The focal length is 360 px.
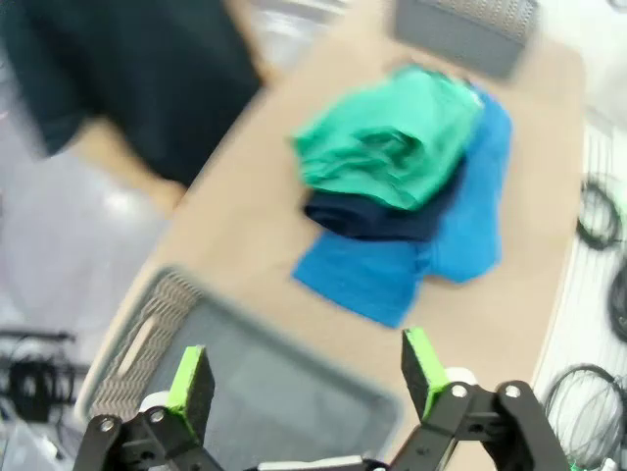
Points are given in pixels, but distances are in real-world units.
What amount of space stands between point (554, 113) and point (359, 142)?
1.536 feet

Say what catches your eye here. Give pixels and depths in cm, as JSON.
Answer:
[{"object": "dark navy shirt", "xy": [367, 217], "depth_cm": 38.9}, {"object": "blue bottoms", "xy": [431, 245], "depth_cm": 42.2}]

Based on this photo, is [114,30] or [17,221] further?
[17,221]

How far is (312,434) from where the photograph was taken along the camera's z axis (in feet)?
1.324

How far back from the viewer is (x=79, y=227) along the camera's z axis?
4.987 ft

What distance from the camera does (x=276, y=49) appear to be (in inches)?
67.71

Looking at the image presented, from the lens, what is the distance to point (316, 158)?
447 mm

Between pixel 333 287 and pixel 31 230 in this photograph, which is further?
pixel 31 230

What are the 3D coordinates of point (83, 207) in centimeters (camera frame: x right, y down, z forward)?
(-118.0, -15.7, 155.6)

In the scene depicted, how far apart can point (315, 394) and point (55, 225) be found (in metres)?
1.792

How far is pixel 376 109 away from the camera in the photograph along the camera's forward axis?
15.39 inches

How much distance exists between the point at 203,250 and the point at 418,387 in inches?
17.28

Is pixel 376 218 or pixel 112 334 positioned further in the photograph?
pixel 112 334

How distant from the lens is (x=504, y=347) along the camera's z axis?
427mm

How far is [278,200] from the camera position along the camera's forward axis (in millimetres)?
519

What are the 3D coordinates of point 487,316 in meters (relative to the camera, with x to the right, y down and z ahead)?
(0.242, 0.109, 0.444)

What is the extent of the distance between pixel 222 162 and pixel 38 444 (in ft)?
5.199

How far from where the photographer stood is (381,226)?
39.3cm
